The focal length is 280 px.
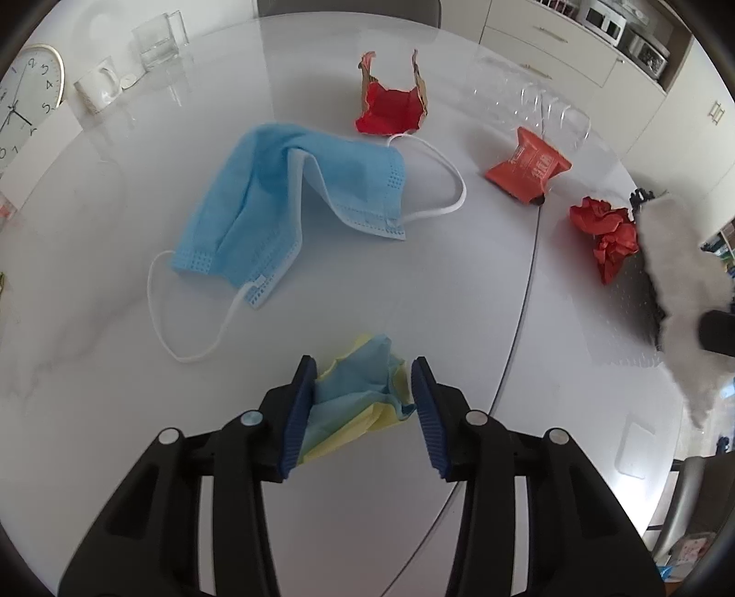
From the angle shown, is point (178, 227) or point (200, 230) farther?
point (178, 227)

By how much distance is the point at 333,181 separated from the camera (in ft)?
0.417

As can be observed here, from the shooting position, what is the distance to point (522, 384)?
12.7 centimetres

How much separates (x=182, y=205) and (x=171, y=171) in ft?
0.168

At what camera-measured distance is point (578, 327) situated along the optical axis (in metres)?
0.140

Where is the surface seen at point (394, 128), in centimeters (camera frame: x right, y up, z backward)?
(2.3, 12.4, -17.7)

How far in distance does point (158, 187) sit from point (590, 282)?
0.332 m

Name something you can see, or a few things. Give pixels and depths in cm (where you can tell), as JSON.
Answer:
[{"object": "torn red box", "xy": [391, 107], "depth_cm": 16.5}, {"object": "table", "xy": [413, 294], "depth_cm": 14.3}, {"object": "mug", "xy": [96, 90]}, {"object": "blue face mask", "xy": [285, 193], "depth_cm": 12.3}, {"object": "orange wrapper", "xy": [528, 167], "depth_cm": 16.2}, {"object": "glass container", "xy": [158, 44]}]

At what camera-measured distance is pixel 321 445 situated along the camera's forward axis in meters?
0.095

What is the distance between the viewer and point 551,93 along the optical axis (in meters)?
0.288

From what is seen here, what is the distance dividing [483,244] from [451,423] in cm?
11.6

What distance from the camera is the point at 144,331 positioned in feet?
0.417

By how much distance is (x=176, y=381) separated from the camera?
11.9 cm

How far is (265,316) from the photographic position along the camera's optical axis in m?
0.135

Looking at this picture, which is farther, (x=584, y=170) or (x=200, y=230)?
(x=584, y=170)

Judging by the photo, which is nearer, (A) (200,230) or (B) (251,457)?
(B) (251,457)

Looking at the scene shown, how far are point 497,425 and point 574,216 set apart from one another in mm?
168

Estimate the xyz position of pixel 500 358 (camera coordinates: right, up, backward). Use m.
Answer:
(0.071, -0.030, -0.132)
